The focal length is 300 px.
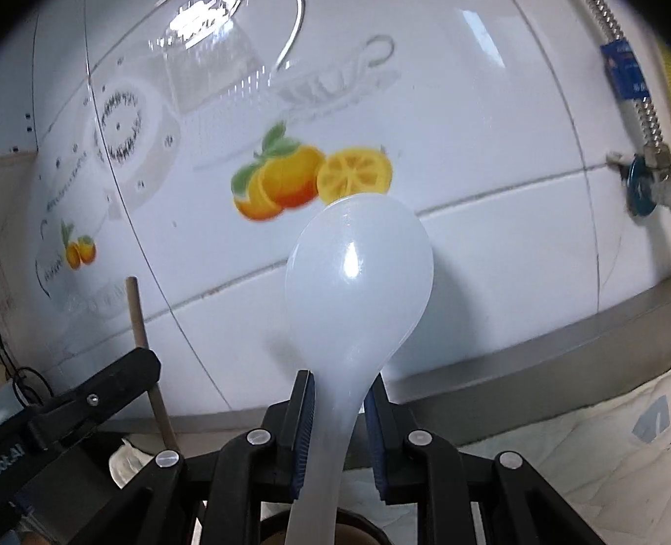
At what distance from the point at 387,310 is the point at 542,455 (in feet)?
0.595

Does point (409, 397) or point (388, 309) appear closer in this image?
point (388, 309)

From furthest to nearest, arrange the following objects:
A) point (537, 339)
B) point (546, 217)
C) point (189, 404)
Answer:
point (189, 404)
point (537, 339)
point (546, 217)

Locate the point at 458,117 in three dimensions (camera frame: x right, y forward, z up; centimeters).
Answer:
(7.1, 15.1, 9.3)

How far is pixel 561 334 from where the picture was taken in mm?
172

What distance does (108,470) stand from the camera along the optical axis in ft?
0.891

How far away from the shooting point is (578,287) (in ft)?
0.545

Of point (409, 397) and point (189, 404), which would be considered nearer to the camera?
point (409, 397)

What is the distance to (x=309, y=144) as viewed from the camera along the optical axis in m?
0.169

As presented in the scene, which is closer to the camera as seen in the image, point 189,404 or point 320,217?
point 320,217

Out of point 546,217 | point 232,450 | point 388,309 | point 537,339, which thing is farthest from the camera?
point 537,339

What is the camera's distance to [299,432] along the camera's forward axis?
0.079 m

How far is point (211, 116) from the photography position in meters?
0.171

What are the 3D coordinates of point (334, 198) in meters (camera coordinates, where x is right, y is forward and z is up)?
(-0.001, 0.178, 0.045)

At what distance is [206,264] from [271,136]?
10.1 centimetres

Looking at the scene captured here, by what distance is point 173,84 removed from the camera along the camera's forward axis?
165 millimetres

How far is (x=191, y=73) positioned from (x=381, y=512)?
37.5 cm

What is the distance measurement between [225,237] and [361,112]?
0.120 m

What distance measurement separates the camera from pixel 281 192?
0.181 metres

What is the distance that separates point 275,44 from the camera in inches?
5.91

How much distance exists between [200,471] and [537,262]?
21.0 centimetres

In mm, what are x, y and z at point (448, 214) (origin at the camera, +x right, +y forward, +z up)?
(67, 170, 35)

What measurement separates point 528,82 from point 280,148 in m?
0.165
